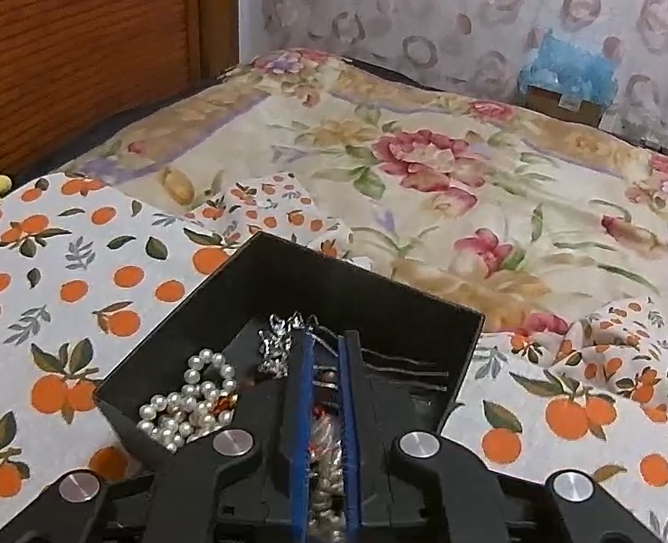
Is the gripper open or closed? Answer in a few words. Slightly open
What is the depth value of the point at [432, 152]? 106 cm
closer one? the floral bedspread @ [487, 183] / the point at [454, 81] the floral bedspread @ [487, 183]
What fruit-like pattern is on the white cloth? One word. Oranges
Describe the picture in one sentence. A black gripper with blue-lined jaws reaches over a black box holding pearl-like beads and other jewelry, set on a bed with patterned covers.
